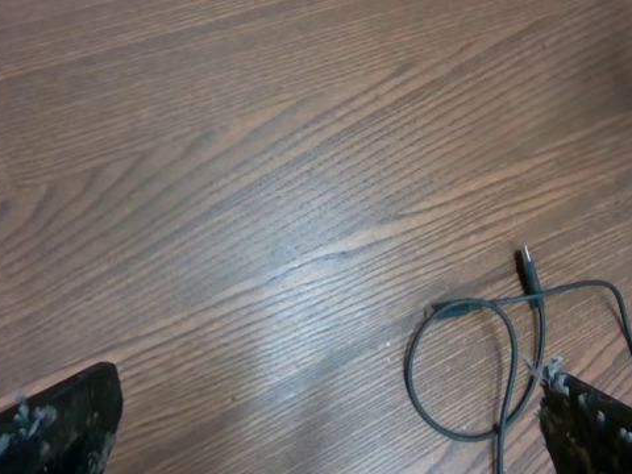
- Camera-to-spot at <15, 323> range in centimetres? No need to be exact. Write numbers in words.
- Twenty-eight centimetres
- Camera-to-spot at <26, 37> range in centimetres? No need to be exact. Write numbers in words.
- Thirty-three centimetres
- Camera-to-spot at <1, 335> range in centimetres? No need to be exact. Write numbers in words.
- Twenty-eight centimetres
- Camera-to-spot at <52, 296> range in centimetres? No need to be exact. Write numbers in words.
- Twenty-nine centimetres
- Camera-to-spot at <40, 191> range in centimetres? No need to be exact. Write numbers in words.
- Thirty centimetres
